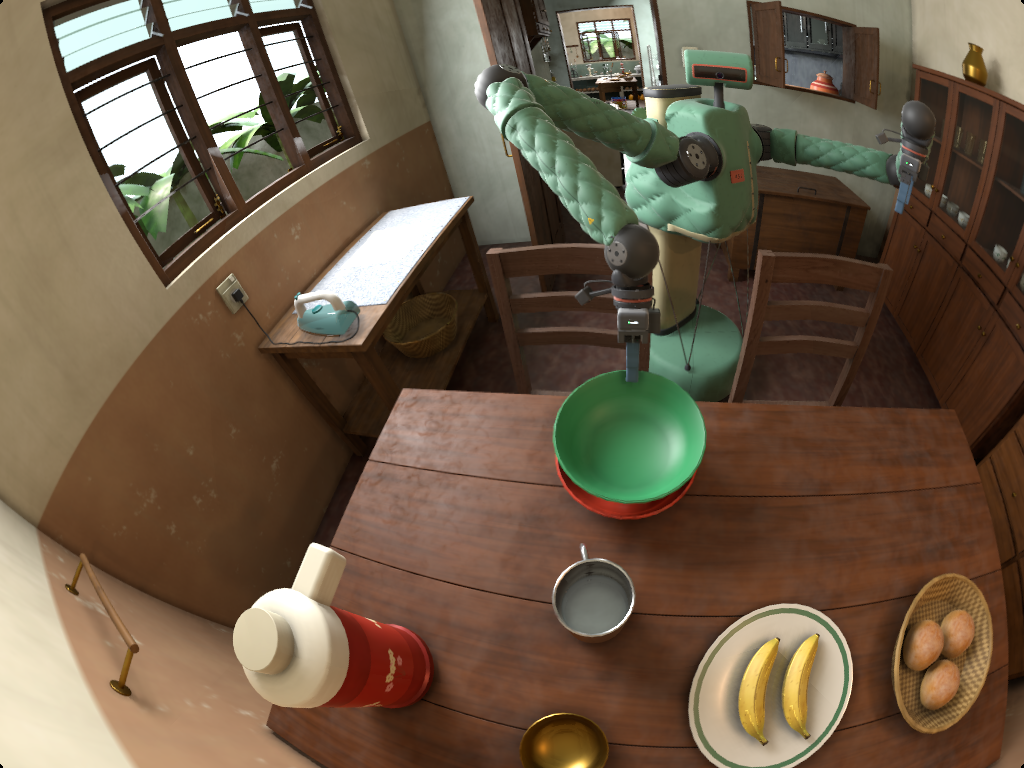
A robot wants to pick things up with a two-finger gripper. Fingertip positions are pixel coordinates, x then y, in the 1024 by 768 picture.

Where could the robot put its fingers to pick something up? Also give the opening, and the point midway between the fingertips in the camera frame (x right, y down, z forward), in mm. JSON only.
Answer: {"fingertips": [[724, 701], [774, 673]], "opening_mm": 88, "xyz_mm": [343, 437, 353]}

